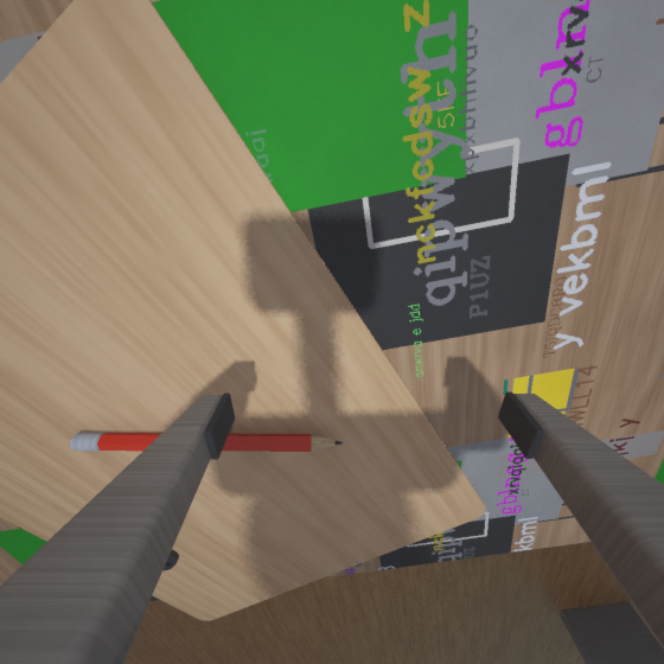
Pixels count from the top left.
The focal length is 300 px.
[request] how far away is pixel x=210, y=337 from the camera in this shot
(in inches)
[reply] 5.5 inches
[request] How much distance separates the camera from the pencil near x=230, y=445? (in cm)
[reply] 15.7 centimetres
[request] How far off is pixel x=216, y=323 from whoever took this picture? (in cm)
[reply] 13.5 centimetres
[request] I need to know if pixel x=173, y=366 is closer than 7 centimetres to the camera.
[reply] Nope
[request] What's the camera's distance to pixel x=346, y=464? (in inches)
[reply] 7.0 inches
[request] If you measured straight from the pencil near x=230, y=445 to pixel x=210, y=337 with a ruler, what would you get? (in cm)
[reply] 6.0 centimetres
